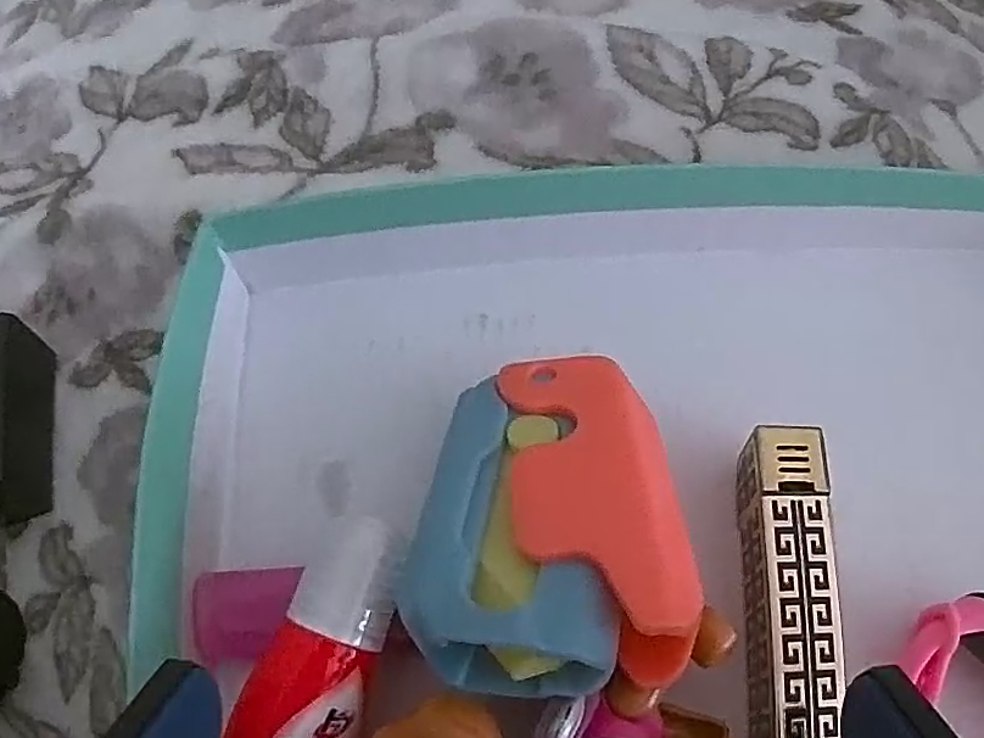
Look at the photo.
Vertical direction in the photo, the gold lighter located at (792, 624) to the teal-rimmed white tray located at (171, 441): up.
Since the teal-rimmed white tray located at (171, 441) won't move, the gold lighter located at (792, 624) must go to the left in the image to meet it.
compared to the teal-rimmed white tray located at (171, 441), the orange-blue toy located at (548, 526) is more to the right in this shot.
